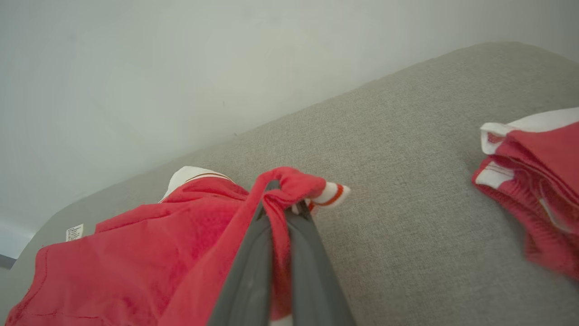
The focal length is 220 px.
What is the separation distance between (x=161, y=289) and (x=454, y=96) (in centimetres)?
37.6

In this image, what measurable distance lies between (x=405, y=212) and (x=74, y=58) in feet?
2.108

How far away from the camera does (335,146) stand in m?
0.272

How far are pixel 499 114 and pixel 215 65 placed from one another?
1.542 feet

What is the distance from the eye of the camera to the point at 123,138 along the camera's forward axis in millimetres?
564

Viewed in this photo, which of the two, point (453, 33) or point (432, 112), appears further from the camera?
point (453, 33)

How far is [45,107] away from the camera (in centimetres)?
48.8

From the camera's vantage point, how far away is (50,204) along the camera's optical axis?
0.722 meters

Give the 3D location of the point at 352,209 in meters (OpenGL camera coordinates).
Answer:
(0.058, -0.027, -0.206)

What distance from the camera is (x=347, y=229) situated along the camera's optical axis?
0.197 metres

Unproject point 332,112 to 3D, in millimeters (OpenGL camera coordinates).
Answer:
(62, 101, -329)

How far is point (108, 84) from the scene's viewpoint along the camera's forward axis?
1.527ft

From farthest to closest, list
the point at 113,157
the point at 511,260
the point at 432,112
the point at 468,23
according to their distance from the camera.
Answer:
1. the point at 113,157
2. the point at 468,23
3. the point at 432,112
4. the point at 511,260

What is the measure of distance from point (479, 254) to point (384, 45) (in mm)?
446

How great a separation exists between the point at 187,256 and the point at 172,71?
0.415m

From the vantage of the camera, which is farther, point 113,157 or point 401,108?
point 113,157

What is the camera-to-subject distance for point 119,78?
459 mm

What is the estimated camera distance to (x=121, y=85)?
1.542 ft

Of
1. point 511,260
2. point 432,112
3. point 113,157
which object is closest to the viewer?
point 511,260

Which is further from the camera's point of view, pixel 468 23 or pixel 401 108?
pixel 468 23

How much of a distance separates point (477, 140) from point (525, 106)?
70 millimetres

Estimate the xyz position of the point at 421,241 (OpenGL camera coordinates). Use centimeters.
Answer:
(10.0, -4.7, -16.9)

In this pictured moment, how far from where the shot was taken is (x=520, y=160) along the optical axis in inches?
5.03
